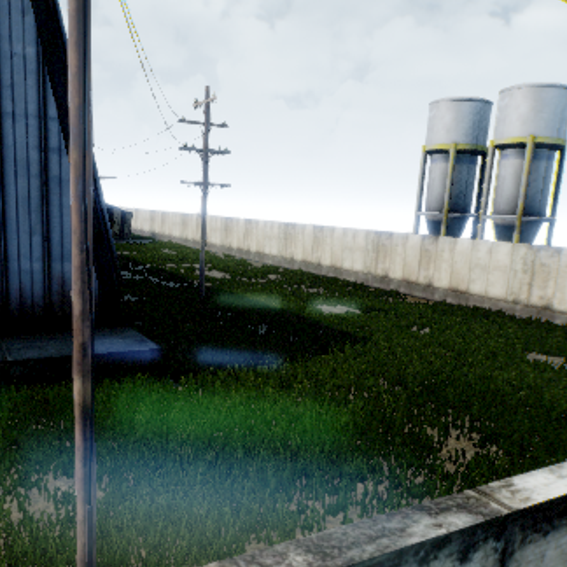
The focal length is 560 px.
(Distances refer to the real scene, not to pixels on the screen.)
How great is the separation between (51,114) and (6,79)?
59.9 inches

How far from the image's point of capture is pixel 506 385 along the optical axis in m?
16.2

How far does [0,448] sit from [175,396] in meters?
4.49

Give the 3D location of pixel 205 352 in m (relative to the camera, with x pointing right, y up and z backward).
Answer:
(-2.48, -2.23, -17.29)

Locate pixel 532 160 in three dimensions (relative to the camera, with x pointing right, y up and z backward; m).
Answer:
(14.90, 7.24, -35.65)

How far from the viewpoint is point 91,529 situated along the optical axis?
5880 millimetres

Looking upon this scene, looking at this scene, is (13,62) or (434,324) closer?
(13,62)

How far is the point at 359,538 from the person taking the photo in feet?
6.88

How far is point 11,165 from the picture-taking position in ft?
55.3

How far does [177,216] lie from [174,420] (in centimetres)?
5604

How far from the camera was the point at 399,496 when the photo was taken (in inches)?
375

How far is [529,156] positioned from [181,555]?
1328 inches

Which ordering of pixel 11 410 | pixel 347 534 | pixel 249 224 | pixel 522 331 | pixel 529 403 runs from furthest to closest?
pixel 249 224 > pixel 522 331 > pixel 529 403 > pixel 11 410 > pixel 347 534

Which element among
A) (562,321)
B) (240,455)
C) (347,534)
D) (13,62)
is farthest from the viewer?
(562,321)

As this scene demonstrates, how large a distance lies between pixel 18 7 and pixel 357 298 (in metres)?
21.0

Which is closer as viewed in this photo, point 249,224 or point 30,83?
point 30,83

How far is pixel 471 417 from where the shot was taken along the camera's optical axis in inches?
553

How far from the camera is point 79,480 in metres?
5.84

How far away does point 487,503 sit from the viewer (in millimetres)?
2450

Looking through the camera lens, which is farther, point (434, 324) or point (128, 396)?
point (434, 324)

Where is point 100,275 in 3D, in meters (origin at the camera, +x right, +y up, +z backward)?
(-6.27, 0.20, -18.75)

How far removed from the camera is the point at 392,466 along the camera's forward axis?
10352mm

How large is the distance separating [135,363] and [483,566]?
14557 mm
